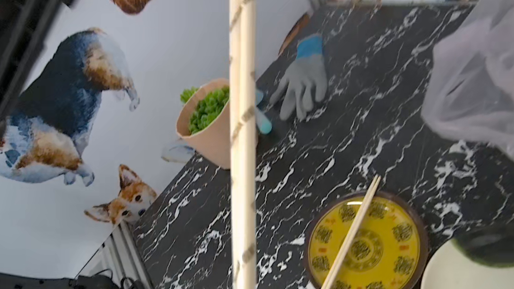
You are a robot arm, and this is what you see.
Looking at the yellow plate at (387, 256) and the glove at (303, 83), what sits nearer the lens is the yellow plate.
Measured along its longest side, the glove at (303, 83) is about 167 mm.
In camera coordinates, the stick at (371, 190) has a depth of 411 mm.
